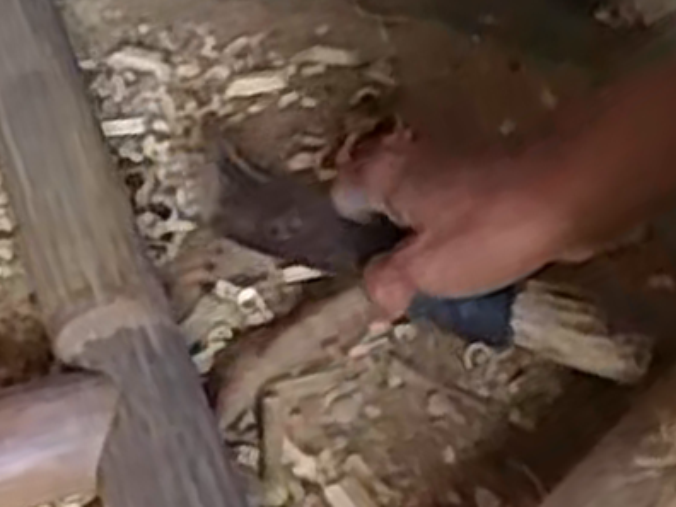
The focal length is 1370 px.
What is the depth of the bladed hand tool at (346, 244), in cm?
63.7
